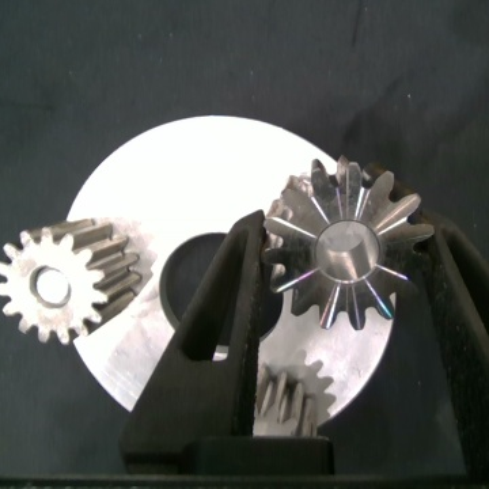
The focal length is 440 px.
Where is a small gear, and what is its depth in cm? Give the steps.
Pixel: (68, 273)
Opposite edges: (35, 230), (98, 325)
Size in the image = √((98 − 35)² + (325 − 230)²) = 114 px
Real size ≈ 3.9 cm
Depth = focal length × real size / size in the image = 440 × 3.9 / 114 = 15.1 cm
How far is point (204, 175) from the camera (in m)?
0.166
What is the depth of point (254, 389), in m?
0.087
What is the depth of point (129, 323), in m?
0.181
